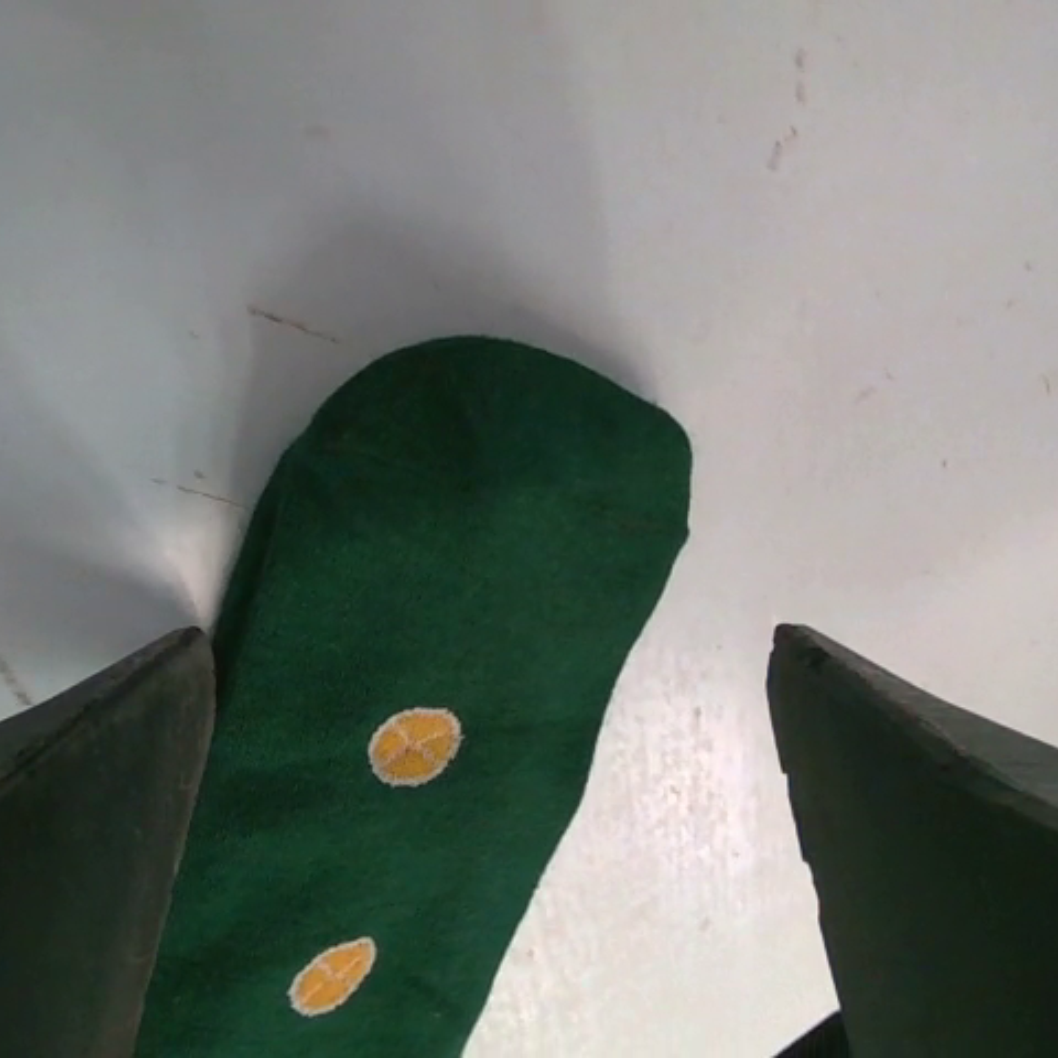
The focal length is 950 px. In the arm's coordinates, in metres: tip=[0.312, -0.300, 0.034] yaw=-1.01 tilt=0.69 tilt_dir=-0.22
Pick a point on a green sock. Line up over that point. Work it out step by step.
Green sock: at (470, 516)
Where the gripper would land: (453, 614)
Gap right in the picture ≈ 0.003 m
Gap up in the picture ≈ 0.017 m
Picture right, in the arm's axes = (cos(yaw), sin(yaw)) = (cos(-1.01), sin(-1.01)) = (0.532, -0.847)
Picture up, in the arm's axes = (-sin(yaw), cos(yaw)) = (0.847, 0.532)
Move = gap right × picture right + gap up × picture up = 0.003 × (0.532, -0.847) + 0.017 × (0.847, 0.532) = (0.016, 0.007) m
Target = tip + move = (0.312, -0.300) + (0.016, 0.007) = (0.328, -0.293) m
Length of the move = √(0.016² + 0.007²) = 0.017 m
Lined up before moving (within 0.02 m)? 0.017 < 0.02, so yes
